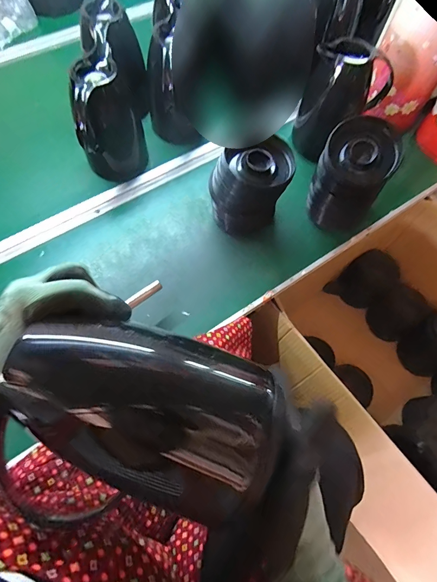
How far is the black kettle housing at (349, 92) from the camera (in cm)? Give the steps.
Endpoints: (292, 141), (385, 55)
Physical size: about 26.3 cm
Size in the image = sqrt((385 - 292)^2 + (141 - 55)^2) = 127 px
Focal length: about 340 px
Distance = focal length * physical size / size in the image = 340 * 26.3 / 127 = 70.4 cm
